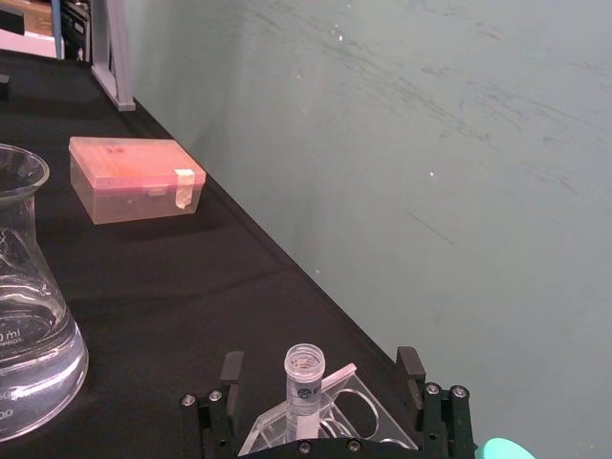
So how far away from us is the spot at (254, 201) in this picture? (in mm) 1045 mm
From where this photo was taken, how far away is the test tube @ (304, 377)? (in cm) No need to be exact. 16 cm
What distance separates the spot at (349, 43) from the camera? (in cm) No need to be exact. 75 cm
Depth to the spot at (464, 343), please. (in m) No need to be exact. 0.68 m
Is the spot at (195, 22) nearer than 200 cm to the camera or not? yes
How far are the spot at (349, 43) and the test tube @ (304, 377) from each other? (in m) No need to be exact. 0.74 m
